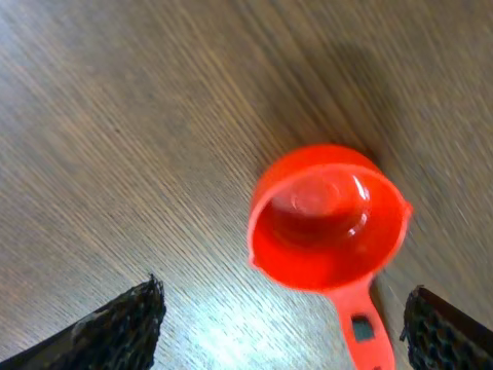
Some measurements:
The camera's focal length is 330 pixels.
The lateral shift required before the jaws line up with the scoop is 0.02 metres right.
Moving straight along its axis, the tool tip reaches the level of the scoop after 0.06 metres.
